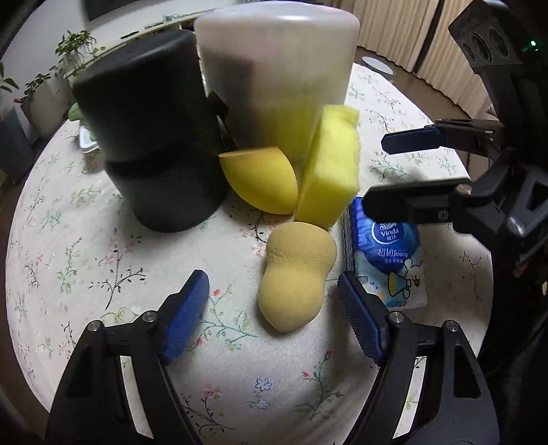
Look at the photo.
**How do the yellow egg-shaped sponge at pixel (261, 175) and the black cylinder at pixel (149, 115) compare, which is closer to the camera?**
The black cylinder.

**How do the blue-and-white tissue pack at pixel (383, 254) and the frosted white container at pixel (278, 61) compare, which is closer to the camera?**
The frosted white container.

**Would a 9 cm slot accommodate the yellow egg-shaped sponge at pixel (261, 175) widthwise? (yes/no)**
Yes.

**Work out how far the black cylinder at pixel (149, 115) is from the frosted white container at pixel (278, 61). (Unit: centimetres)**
Roughly 7.0 cm.

